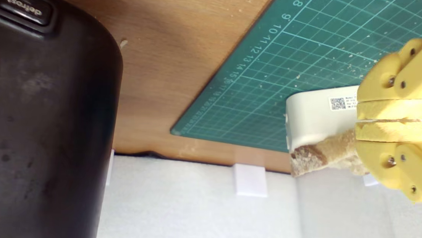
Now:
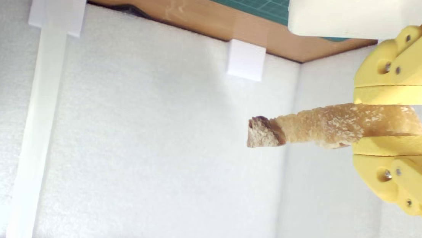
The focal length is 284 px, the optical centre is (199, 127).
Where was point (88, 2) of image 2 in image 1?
[115, 154]
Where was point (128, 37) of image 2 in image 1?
[149, 176]
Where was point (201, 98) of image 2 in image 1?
[218, 221]
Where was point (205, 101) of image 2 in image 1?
[222, 222]
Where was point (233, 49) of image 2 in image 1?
[237, 172]
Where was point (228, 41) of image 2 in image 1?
[231, 165]
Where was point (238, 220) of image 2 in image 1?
out of view
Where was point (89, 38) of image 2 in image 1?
[117, 183]
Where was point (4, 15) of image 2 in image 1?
hidden
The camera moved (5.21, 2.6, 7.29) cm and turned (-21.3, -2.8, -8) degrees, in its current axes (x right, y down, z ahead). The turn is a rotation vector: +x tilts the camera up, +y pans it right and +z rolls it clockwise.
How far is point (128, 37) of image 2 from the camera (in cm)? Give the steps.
In image 1: (149, 176)
Lens distortion: small
Corrected for the turn = (149, 176) rotated by (21.3, 2.8, 8) degrees = (164, 63)
Parallax in x = 164 − 128 = 36 px
Pixels from centre = 164 − 199 = -35 px
Depth = (focal length × move right − pixels from centre × move ahead) / parallax = (284 × 5.21 − (-35) × 7.29) / 36 = (1479.64 − (-255.15)) / 36 = 1734.79 / 36 = 48.2 cm
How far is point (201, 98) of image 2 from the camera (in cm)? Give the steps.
In image 1: (218, 221)
Lens distortion: small
Corrected for the turn = (218, 221) rotated by (21.3, 2.8, 8) degrees = (225, 115)
Parallax in x = 225 − 201 = 24 px
Pixels from centre = 225 − 199 = 26 px
Depth = (focal length × move right − pixels from centre × move ahead) / parallax = (284 × 5.21 − 26 × 7.29) / 24 = (1479.64 − 189.54) / 24 = 1290.1 / 24 = 53.8 cm
